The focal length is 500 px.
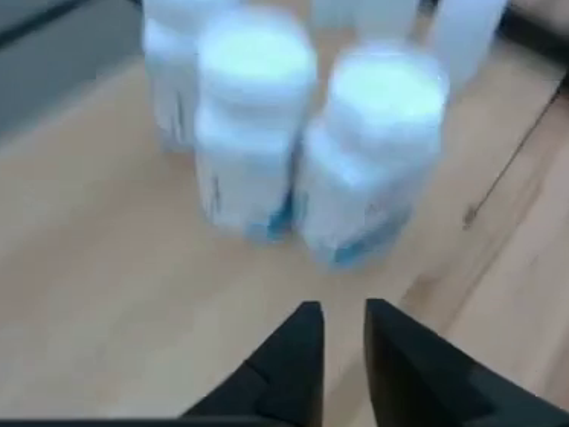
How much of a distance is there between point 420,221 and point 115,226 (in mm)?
142

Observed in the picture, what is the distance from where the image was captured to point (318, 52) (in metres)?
0.30

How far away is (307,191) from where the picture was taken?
19.2 centimetres

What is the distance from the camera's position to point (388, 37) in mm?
300

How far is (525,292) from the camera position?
1.274 ft

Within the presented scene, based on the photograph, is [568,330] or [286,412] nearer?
[286,412]

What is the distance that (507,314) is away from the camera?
1.233ft

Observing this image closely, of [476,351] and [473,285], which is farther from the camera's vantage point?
[473,285]

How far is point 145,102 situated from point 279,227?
0.11 m

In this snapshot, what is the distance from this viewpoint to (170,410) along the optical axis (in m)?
0.18

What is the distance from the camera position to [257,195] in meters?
0.20

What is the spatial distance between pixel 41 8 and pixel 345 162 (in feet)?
6.16

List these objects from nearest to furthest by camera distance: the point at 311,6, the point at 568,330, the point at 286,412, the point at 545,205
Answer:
the point at 286,412 → the point at 311,6 → the point at 568,330 → the point at 545,205

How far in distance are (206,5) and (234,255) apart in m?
0.10

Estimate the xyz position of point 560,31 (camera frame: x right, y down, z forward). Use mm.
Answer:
(317, -209, 565)

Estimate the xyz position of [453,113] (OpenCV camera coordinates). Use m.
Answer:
(0.096, -0.057, 0.281)

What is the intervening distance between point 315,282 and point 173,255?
0.06 m

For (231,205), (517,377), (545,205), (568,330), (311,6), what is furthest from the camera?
(545,205)

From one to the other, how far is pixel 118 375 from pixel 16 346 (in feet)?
0.14

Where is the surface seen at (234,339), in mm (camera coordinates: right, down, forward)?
(-20, 51, 198)

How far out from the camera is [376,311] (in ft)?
0.32

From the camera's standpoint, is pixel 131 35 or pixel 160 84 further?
pixel 131 35

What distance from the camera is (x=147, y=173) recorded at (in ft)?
0.79
